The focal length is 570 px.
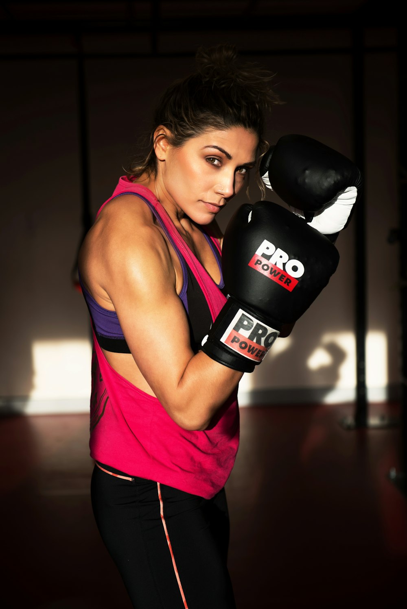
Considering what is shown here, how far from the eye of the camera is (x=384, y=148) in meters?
4.55

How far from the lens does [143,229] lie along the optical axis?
1.04m

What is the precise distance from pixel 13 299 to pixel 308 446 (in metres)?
2.56

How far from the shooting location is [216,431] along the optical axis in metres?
1.23

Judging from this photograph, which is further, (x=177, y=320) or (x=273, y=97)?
(x=273, y=97)

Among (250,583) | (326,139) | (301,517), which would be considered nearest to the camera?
(250,583)

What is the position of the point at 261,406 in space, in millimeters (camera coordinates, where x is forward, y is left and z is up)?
(4695, -478, -844)

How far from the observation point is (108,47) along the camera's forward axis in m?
4.43

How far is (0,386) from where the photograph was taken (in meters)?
4.63

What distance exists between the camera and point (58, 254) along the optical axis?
14.9 ft

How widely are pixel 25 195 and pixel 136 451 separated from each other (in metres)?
3.73

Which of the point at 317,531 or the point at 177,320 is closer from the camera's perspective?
the point at 177,320

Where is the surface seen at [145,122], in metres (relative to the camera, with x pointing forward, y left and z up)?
(4.37, 0.45, 1.39)

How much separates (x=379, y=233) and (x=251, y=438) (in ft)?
6.48

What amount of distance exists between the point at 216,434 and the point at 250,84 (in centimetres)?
74

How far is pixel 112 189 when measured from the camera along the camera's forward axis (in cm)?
450

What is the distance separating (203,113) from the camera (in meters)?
1.12

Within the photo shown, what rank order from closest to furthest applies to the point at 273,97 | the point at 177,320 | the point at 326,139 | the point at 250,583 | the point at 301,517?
the point at 177,320, the point at 273,97, the point at 250,583, the point at 301,517, the point at 326,139

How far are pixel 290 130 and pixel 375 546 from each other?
3161mm

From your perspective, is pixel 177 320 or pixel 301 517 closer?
pixel 177 320

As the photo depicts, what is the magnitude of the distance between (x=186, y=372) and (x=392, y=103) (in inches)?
167

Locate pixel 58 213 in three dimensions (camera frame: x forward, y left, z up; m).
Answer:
(4.52, 1.15, 0.72)

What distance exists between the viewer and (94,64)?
4406mm
